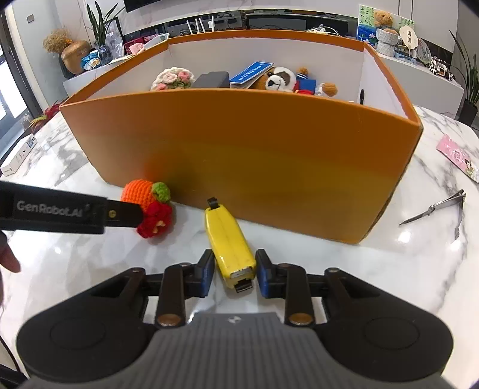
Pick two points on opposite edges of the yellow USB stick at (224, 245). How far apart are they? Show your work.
True size ≈ 1.8 cm
Opposite edges: (212, 251), (244, 237)
Apparent size = √((244 - 212)² + (251 - 237)²) = 35 px
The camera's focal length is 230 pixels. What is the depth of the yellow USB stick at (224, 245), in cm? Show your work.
Depth = focal length × true size / apparent size = 230 × 1.8 / 35 = 11.8 cm
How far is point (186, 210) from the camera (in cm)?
20.5
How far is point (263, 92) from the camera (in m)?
0.096
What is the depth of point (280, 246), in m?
0.173
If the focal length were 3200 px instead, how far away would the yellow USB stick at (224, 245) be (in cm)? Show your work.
Depth = focal length × true size / apparent size = 3200 × 1.8 / 35 = 164.6 cm
